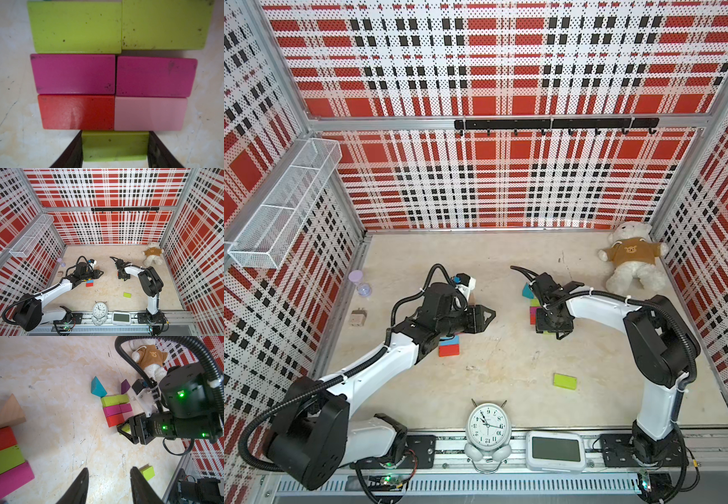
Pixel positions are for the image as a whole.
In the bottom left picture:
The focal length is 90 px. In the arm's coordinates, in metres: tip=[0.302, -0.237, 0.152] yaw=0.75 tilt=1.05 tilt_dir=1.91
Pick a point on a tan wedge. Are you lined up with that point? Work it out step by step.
Tan wedge: at (9, 413)
Spot straight below the gripper: (72, 470)
Gap right in the image ≈ -0.116 m
Gap up in the image ≈ 0.075 m
Image right, in the arm's axes = (cos(yaw), sin(yaw)) = (cos(0.75), sin(0.75)) = (0.732, 0.682)
Image up, in the arm's axes = (-sin(yaw), cos(yaw)) = (-0.682, 0.732)
Move = gap right · image right + gap up · image up = -0.116 · (0.732, 0.682) + 0.075 · (-0.682, 0.732) = (-0.136, -0.024) m
Goal = tip + move = (0.302, -0.237) + (-0.136, -0.024) = (0.166, -0.261) m
Distance to move = √((-0.136)² + (-0.024)²) = 0.138 m
Lined up (within 0.02 m)? 0.138 ≥ 0.02, so no
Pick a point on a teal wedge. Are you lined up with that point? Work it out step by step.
Teal wedge: at (97, 387)
Spot straight below the gripper: (72, 470)
Gap right in the image ≈ 0.028 m
Gap up in the image ≈ 0.196 m
Image right, in the arm's axes = (cos(yaw), sin(yaw)) = (cos(0.75), sin(0.75)) = (0.732, 0.682)
Image up, in the arm's axes = (-sin(yaw), cos(yaw)) = (-0.682, 0.732)
Move = gap right · image right + gap up · image up = 0.028 · (0.732, 0.682) + 0.196 · (-0.682, 0.732) = (-0.113, 0.163) m
Goal = tip + move = (0.302, -0.237) + (-0.113, 0.163) = (0.189, -0.074) m
Distance to move = √((-0.113)² + 0.163²) = 0.198 m
Lined up (within 0.02 m)? 0.198 ≥ 0.02, so no
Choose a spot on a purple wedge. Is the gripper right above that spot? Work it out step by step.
Purple wedge: at (125, 386)
Spot straight below the gripper: (72, 470)
Gap right in the image ≈ 0.146 m
Gap up in the image ≈ 0.266 m
Image right, in the arm's axes = (cos(yaw), sin(yaw)) = (cos(0.75), sin(0.75)) = (0.732, 0.682)
Image up, in the arm's axes = (-sin(yaw), cos(yaw)) = (-0.682, 0.732)
Move = gap right · image right + gap up · image up = 0.146 · (0.732, 0.682) + 0.266 · (-0.682, 0.732) = (-0.075, 0.294) m
Goal = tip + move = (0.302, -0.237) + (-0.075, 0.294) = (0.227, 0.057) m
Distance to move = √((-0.075)² + 0.294²) = 0.303 m
Lined up (within 0.02 m)? 0.303 ≥ 0.02, so no
